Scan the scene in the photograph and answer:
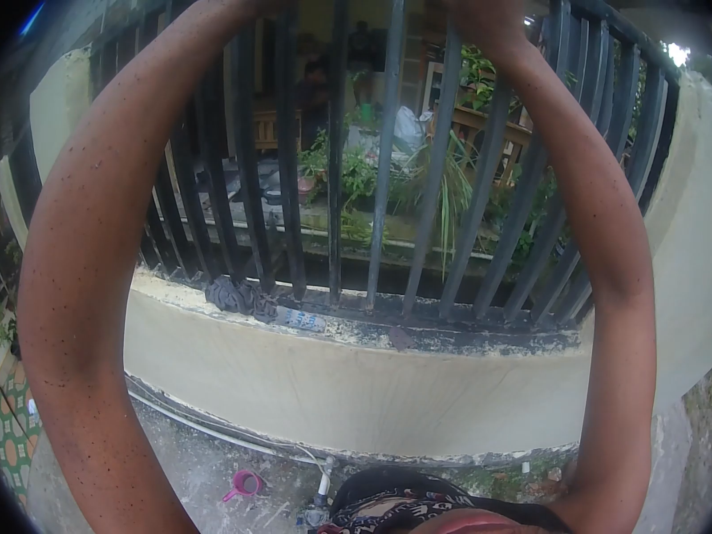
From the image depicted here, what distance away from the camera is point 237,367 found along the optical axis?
0.593 metres

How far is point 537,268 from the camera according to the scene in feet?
1.203

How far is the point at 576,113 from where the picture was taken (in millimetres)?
148

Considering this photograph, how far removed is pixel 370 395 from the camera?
0.557 m

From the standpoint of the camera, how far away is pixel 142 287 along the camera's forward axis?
0.500 metres

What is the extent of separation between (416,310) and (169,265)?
0.533 m

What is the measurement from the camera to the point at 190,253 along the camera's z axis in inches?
19.33

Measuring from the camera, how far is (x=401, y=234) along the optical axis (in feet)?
5.104

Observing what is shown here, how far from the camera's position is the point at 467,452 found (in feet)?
2.971

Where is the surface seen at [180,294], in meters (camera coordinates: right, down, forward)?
(-0.381, 0.059, 0.506)

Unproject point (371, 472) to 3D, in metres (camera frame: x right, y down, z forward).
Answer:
(0.029, 0.462, 0.490)

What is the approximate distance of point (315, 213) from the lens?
1.657m

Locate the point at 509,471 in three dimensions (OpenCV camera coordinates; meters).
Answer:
(0.836, 1.137, 1.019)
